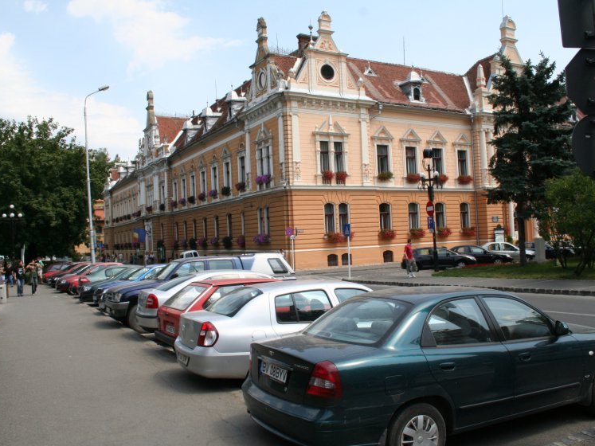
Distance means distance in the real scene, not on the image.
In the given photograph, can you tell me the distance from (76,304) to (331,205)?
19.8m

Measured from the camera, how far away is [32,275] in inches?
1221

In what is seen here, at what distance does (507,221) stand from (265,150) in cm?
2130

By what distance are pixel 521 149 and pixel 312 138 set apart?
47.1 ft

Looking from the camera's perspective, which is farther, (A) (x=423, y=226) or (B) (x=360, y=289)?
(A) (x=423, y=226)

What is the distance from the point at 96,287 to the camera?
20602mm

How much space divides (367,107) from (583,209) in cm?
2135

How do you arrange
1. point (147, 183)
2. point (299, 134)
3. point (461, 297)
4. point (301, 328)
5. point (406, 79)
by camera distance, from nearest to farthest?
point (461, 297), point (301, 328), point (299, 134), point (406, 79), point (147, 183)

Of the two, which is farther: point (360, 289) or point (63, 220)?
point (63, 220)

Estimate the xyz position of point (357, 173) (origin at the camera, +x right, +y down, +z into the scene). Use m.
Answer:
(4.26, -3.55, 39.22)

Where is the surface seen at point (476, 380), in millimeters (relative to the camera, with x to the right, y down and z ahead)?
(1638, 1437, 4999)

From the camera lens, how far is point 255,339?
24.6 ft

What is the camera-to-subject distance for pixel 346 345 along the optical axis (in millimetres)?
4971

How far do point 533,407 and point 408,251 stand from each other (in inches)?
894

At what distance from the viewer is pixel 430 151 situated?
93.0 ft

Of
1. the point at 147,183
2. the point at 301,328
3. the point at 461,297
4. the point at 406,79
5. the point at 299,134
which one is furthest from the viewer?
the point at 147,183

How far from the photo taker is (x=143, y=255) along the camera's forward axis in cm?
6655

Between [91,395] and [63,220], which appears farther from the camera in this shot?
[63,220]

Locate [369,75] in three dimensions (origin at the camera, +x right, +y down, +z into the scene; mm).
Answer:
(5800, -11814, 43960)

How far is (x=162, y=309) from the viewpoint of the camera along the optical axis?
10.2 m

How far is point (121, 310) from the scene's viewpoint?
1414cm

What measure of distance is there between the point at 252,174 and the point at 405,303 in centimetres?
3658

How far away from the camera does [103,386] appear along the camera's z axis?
8.32 meters
